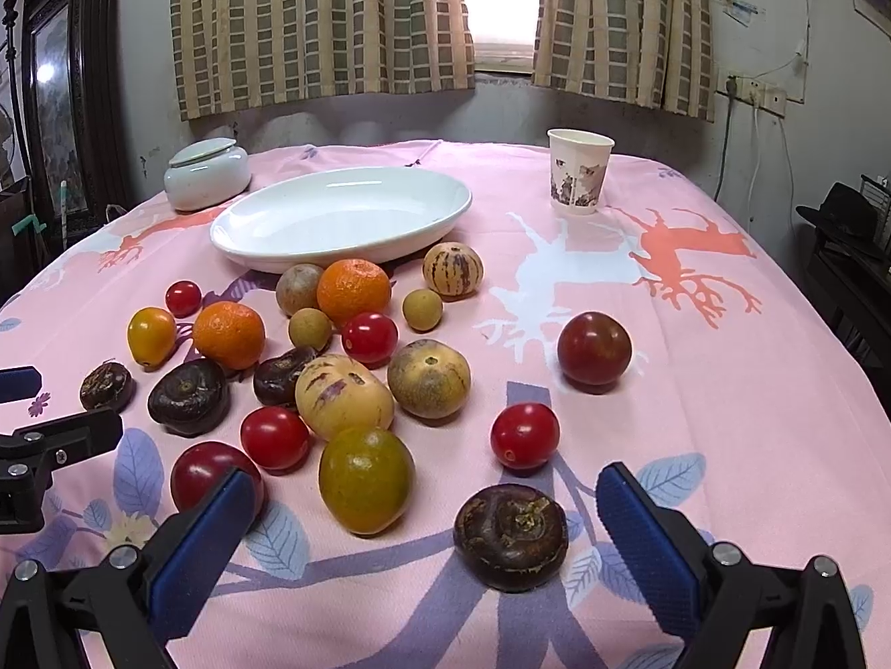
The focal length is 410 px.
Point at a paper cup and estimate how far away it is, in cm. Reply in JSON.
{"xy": [579, 153], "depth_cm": 35.8}
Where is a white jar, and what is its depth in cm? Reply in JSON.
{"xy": [210, 171], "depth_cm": 47.9}
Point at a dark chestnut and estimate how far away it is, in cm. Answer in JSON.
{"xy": [512, 534], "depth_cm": 13.2}
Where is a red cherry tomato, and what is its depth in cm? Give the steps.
Pixel: (526, 428)
Edge pixels: (490, 436), (559, 436)
Apparent span = 559 - 490 = 69 px
Actual span ≈ 3.0 cm
Depth = focal length × actual span / apparent span = 410 × 3.0 / 69 = 17.8 cm
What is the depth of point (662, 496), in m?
0.155
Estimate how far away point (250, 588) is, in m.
0.134
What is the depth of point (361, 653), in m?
0.116
